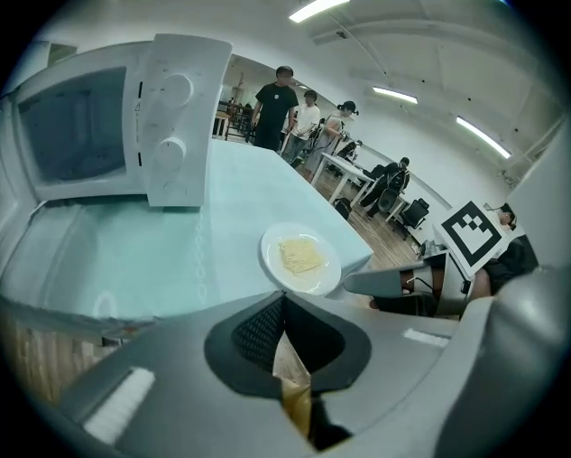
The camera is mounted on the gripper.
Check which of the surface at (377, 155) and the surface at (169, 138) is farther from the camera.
Of the surface at (377, 155) and the surface at (169, 138), the camera is farther from the surface at (377, 155).
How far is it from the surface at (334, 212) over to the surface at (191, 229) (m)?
A straight line from the surface at (334, 212) to the surface at (191, 229) would be 0.388 m long.
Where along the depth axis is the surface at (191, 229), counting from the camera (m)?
Measured from the camera, the surface at (191, 229) is 0.191 m away.
